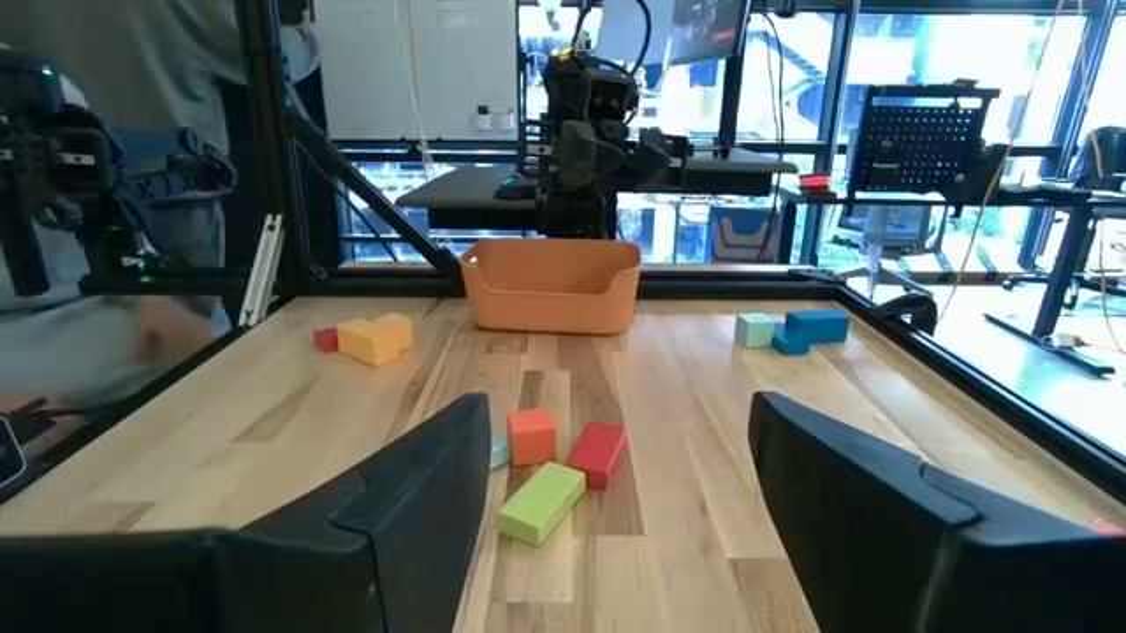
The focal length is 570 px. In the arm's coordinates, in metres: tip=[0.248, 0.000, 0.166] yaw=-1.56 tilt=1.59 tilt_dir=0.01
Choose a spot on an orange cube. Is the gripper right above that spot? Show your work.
Orange cube: pixel (530, 422)
Going straight down, the gripper lands: below the image
Offset right in the image ≈ -0.037 m
Offset up in the image ≈ 0.262 m
Image right, in the arm's axes = (cos(yaw), sin(yaw)) = (cos(-1.56), sin(-1.56)) = (0.011, -1.000)
Image up, in the arm's axes = (-sin(yaw), cos(yaw)) = (1.000, 0.011)
Move = offset right * image right + offset up * image up = -0.037 * (0.011, -1.000) + 0.262 * (1.000, 0.011) = (0.262, 0.040) m
Target = tip + move = (0.248, 0.000) + (0.262, 0.040) = (0.510, 0.040) m
Length of the move = sqrt(0.262^2 + 0.040^2) = 0.265 m
Lined up (within 0.02 m)? 0.265 >= 0.02, so no
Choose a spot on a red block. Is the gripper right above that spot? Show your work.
Red block: pixel (595, 454)
Going straight down, the gripper lands: below the image
Offset right in the image ≈ 0.010 m
Offset up in the image ≈ 0.247 m
Image right, in the arm's axes = (cos(yaw), sin(yaw)) = (cos(-1.56), sin(-1.56)) = (0.011, -1.000)
Image up, in the arm's axes = (-sin(yaw), cos(yaw)) = (1.000, 0.011)
Move = offset right * image right + offset up * image up = 0.010 * (0.011, -1.000) + 0.247 * (1.000, 0.011) = (0.247, -0.007) m
Target = tip + move = (0.248, 0.000) + (0.247, -0.007) = (0.495, -0.007) m
Length of the move = sqrt(0.247^2 + (-0.007)^2) = 0.247 m
Lined up (within 0.02 m)? 0.247 >= 0.02, so no
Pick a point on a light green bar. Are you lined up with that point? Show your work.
Light green bar: pixel (541, 502)
Going straight down, the gripper lands: below the image
Offset right in the image ≈ -0.026 m
Offset up in the image ≈ 0.194 m
Image right, in the arm's axes = (cos(yaw), sin(yaw)) = (cos(-1.56), sin(-1.56)) = (0.011, -1.000)
Image up, in the arm's axes = (-sin(yaw), cos(yaw)) = (1.000, 0.011)
Move = offset right * image right + offset up * image up = -0.026 * (0.011, -1.000) + 0.194 * (1.000, 0.011) = (0.194, 0.028) m
Target = tip + move = (0.248, 0.000) + (0.194, 0.028) = (0.442, 0.028) m
Length of the move = sqrt(0.194^2 + 0.028^2) = 0.196 m
Lined up (within 0.02 m)? 0.196 >= 0.02, so no
